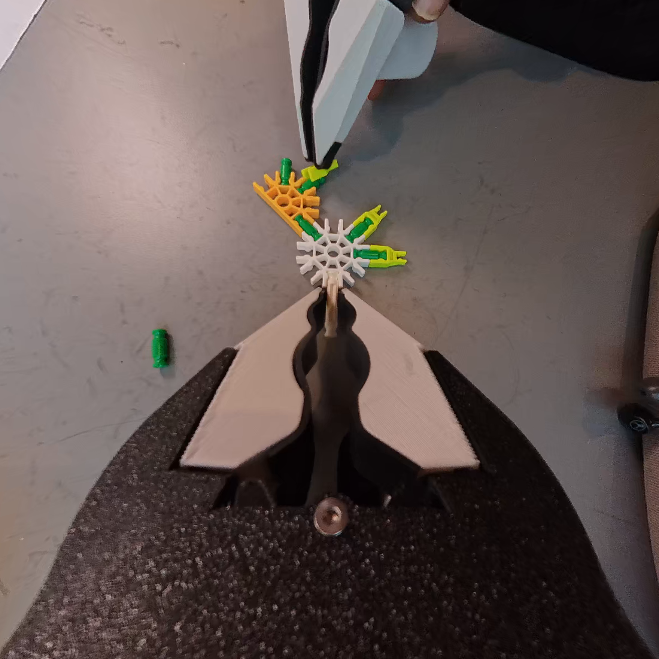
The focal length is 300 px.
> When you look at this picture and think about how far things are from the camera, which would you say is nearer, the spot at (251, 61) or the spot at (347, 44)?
spot at (347, 44)
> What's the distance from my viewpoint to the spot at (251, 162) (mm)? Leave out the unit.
169
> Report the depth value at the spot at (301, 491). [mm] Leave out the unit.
135
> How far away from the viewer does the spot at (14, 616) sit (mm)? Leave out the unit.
121
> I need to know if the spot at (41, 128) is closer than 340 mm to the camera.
yes
